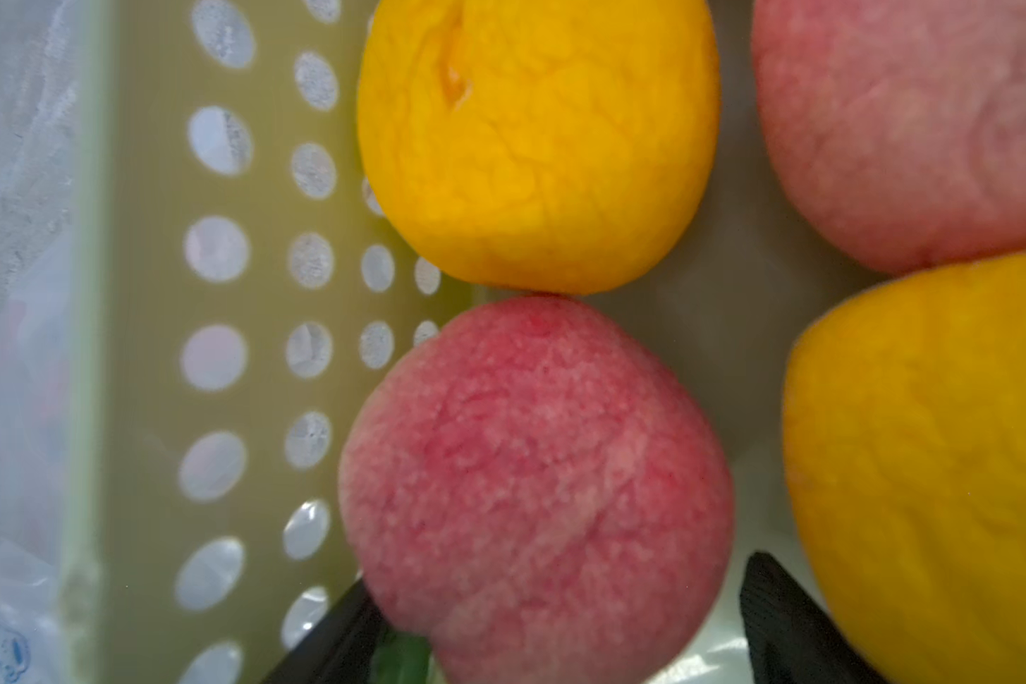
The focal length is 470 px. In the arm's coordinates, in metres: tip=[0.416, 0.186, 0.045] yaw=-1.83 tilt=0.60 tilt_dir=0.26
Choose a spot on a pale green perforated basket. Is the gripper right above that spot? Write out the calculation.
Pale green perforated basket: at (255, 293)
Spot straight below the gripper: (583, 580)
Error right in the image ≈ -0.045 m
Error up in the image ≈ 0.051 m
Image right, in the arm's axes = (cos(yaw), sin(yaw)) = (cos(-1.83), sin(-1.83)) = (-0.256, -0.967)
Image up, in the arm's axes = (-sin(yaw), cos(yaw)) = (0.967, -0.256)
Move = error right × image right + error up × image up = -0.045 × (-0.256, -0.967) + 0.051 × (0.967, -0.256) = (0.061, 0.030) m
Target = tip + move = (0.416, 0.186) + (0.061, 0.030) = (0.477, 0.216) m
Distance to move = √(0.061² + 0.030²) = 0.068 m
Lined up (within 0.02 m)? 0.068 ≥ 0.02, so no
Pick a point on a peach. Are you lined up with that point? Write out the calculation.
Peach: at (537, 484)
Spot straight below the gripper: (583, 580)
Error right in the image ≈ 0.004 m
Error up in the image ≈ 0.026 m
Image right, in the arm's axes = (cos(yaw), sin(yaw)) = (cos(-1.83), sin(-1.83)) = (-0.256, -0.967)
Image up, in the arm's axes = (-sin(yaw), cos(yaw)) = (0.967, -0.256)
Move = error right × image right + error up × image up = 0.004 × (-0.256, -0.967) + 0.026 × (0.967, -0.256) = (0.024, -0.011) m
Target = tip + move = (0.416, 0.186) + (0.024, -0.011) = (0.440, 0.175) m
Distance to move = √(0.024² + (-0.011)²) = 0.026 m
Lined up (within 0.02 m)? 0.026 ≥ 0.02, so no
